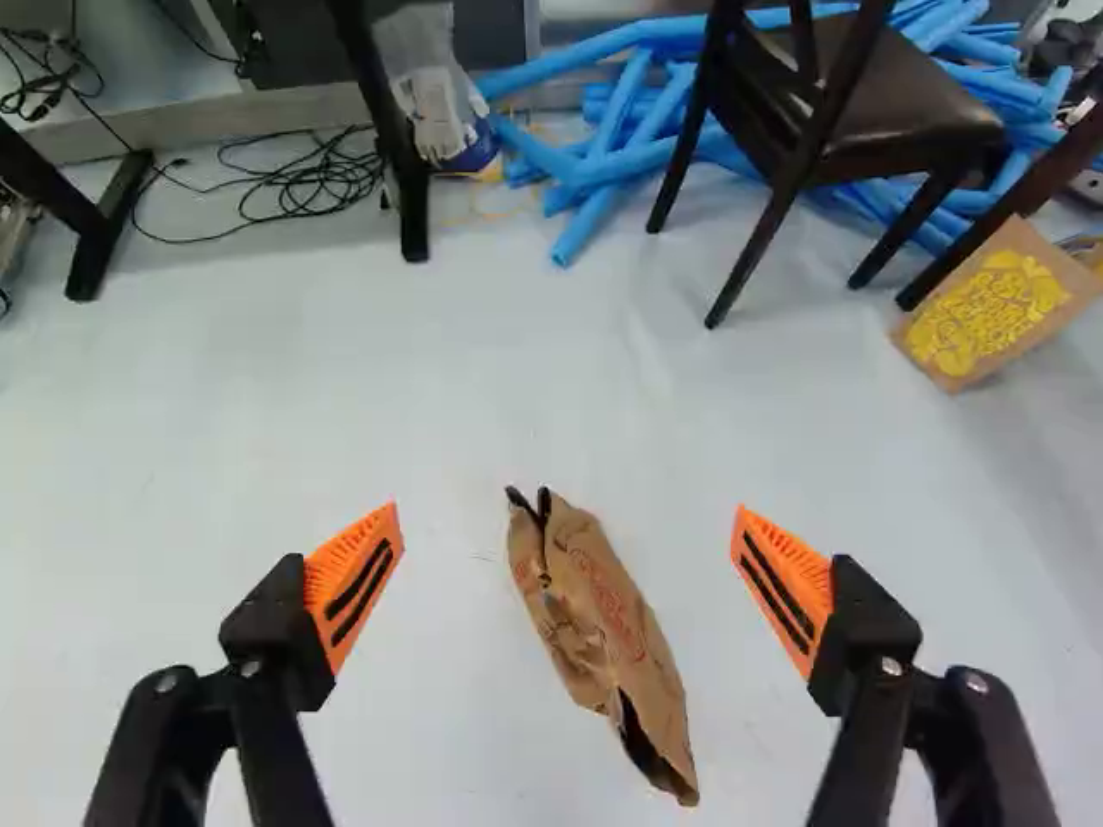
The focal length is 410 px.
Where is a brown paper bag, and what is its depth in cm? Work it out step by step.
Position in the image: (1017, 292)
Opposite edges: (959, 268), (1032, 346)
Apparent span = sqrt((1032 - 959)^2 + (346 - 268)^2) = 107 px
Real span: about 21.9 cm
Depth = focal length * real span / apparent span = 410 * 21.9 / 107 = 83.9 cm
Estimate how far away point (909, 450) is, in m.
0.923
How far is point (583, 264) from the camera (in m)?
1.112
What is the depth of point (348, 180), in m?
1.222
